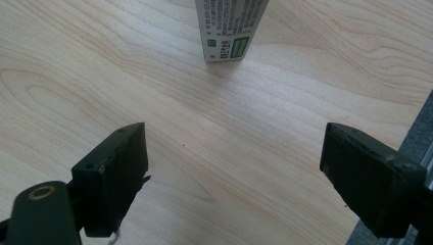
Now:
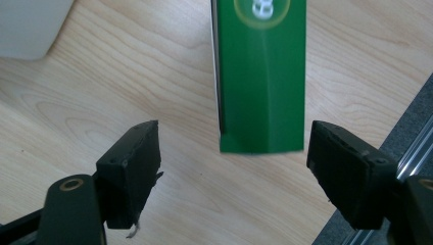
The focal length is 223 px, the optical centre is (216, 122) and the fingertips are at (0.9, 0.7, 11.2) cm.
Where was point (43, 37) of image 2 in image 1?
out of view
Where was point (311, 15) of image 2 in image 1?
out of view
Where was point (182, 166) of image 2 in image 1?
[156, 134]
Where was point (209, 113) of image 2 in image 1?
[195, 61]
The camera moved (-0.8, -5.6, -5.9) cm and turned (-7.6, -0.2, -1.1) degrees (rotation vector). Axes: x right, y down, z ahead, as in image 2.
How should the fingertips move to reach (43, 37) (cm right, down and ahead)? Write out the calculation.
In image 1: out of view, so can't triangulate
Depth by eye ≈ 17.9 cm
Right of the camera = (x - centre x) * depth / focal length = (43 - 216) * 17.9 / 223 = -13.9 cm
Down from the camera = (y - centre y) * depth / focal length = (37 - 122) * 17.9 / 223 = -6.8 cm
Offset = (right, down, depth) - fingertips = (-13.9, -6.8, 17.9) - (0.9, 0.7, 11.2) = (-14.8, -7.5, 6.7) cm
Would closing now pinch that exact spot? no
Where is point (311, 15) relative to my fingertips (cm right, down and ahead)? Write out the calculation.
In image 1: out of view, so can't triangulate
Depth by eye ≈ 20.0 cm
Right of the camera ≈ 8.7 cm
Down from the camera ≈ -9.7 cm
Offset = (right, down, depth) - fingertips = (8.7, -9.7, 20.0) - (0.9, 0.7, 11.2) = (7.8, -10.4, 8.8) cm
Would closing now pinch that exact spot? no
